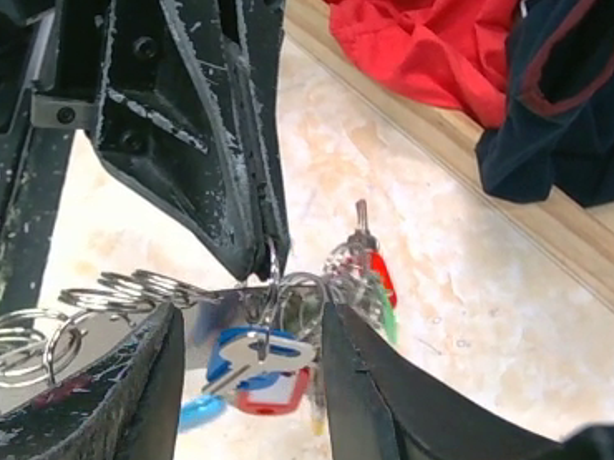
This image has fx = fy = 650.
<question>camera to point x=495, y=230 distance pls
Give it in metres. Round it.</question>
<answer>0.54 metres.</answer>
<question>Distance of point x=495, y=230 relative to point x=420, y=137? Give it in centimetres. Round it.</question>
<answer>10 centimetres.</answer>
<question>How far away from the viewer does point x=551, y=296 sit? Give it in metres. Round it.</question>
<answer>0.52 metres.</answer>
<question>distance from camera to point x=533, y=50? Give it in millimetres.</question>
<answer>364 millimetres.</answer>
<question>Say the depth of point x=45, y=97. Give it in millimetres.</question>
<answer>205 millimetres.</answer>
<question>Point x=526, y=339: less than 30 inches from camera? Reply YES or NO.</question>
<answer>YES.</answer>
